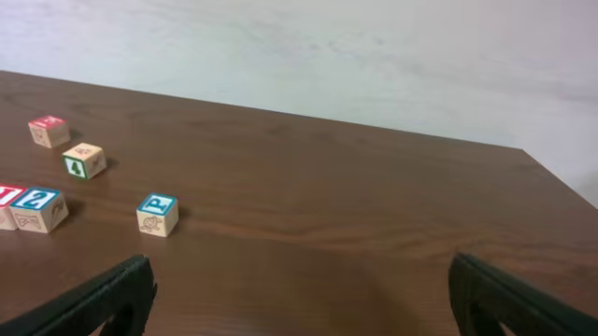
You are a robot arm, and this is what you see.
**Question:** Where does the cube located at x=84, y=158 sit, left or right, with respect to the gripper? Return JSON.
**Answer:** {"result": "left"}

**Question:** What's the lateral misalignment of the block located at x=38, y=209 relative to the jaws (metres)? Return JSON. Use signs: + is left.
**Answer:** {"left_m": 0.240}

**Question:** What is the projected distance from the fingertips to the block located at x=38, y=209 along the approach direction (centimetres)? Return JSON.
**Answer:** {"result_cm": 16.3}

